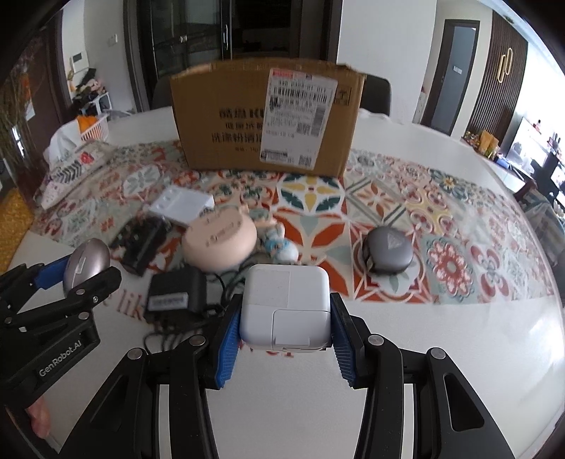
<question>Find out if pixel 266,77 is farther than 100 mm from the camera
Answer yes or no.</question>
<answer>Yes.</answer>
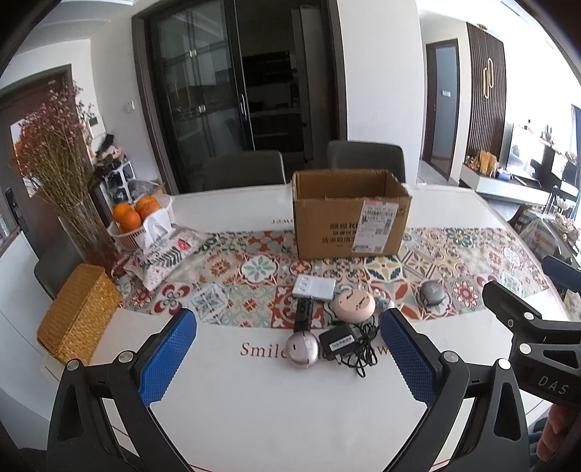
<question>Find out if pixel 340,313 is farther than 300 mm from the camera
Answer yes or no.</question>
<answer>Yes.</answer>
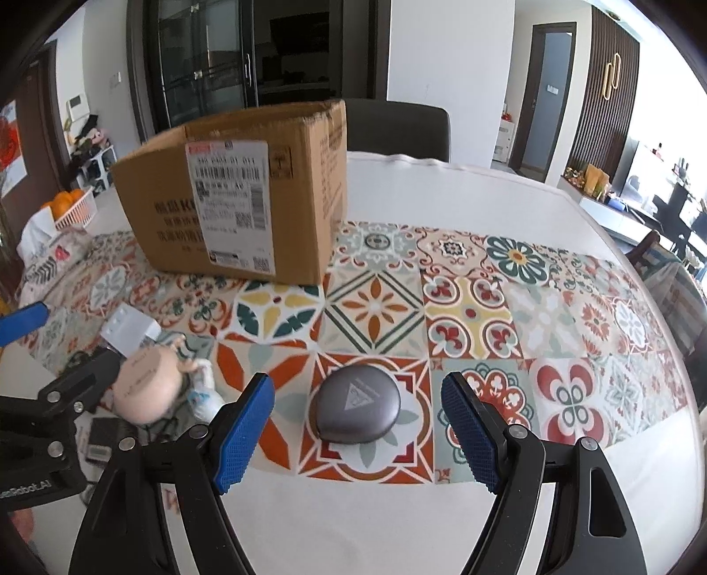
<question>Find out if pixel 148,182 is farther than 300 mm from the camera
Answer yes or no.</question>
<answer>No.</answer>
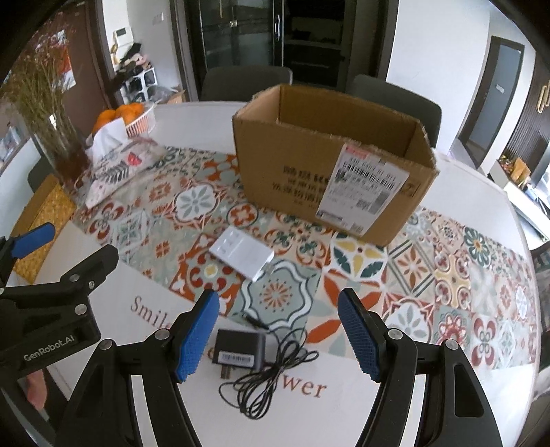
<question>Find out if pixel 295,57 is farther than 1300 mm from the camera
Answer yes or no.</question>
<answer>Yes.</answer>
